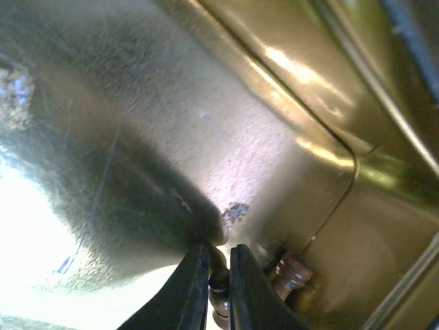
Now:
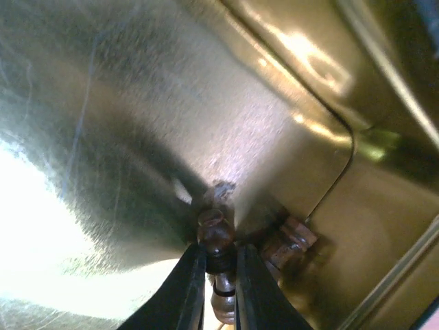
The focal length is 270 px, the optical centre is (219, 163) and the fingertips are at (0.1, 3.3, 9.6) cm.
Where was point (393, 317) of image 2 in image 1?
[403, 326]
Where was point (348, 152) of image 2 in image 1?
[350, 174]
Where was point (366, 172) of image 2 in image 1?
[368, 192]
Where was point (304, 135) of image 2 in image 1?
[312, 159]
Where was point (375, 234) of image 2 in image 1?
[378, 251]
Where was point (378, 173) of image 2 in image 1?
[379, 194]
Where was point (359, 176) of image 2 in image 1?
[361, 197]
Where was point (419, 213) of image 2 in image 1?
[420, 231]
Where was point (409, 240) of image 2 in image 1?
[412, 256]
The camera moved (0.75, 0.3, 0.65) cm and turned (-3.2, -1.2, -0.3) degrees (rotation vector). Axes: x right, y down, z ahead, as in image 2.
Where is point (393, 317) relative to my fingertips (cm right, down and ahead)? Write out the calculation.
Match in image 1: (403, 326)
Lens distortion: small
Corrected for the turn = (403, 326) rotated by (3.2, 1.2, 0.3) degrees = (405, 309)
Parallax in x = 405 − 393 = 12 px
Pixels from centre = 405 − 219 = 186 px
Depth = (focal length × move right − pixels from centre × move ahead) / parallax = (270 × 0.75 − 186 × 0.65) / 12 = (202.5 − 120.9) / 12 = 81.6 / 12 = 6.8 cm
Right of the camera = (x − centre x) × depth / focal length = (393 − 219) × 6.8 / 270 = 4.4 cm
Down from the camera = (y − centre y) × depth / focal length = (317 − 163) × 6.8 / 270 = 3.9 cm
Offset = (right, down, depth) − fingertips = (4.4, 3.9, 6.8) − (0.1, 3.3, 9.6) = (4.3, 0.6, -2.8) cm
Would closing now pinch that exact spot? maybe
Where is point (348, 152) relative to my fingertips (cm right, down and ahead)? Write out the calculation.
Match in image 1: (350, 174)
Lens distortion: small
Corrected for the turn = (350, 174) rotated by (3.2, 1.2, 0.3) degrees = (357, 160)
Parallax in x = 357 − 348 = 9 px, too small to triangulate
Estimated depth ≈ 10.7 cm
Right of the camera = (x − centre x) × depth / focal length = (348 − 219) × 10.7 / 270 = 5.1 cm
Down from the camera = (y − centre y) × depth / focal length = (152 − 163) × 10.7 / 270 = -0.4 cm
Offset = (right, down, depth) − fingertips = (5.1, -0.4, 10.7) − (0.1, 3.3, 9.6) = (5.0, -3.7, 1.1) cm
Would closing now pinch that exact spot? no
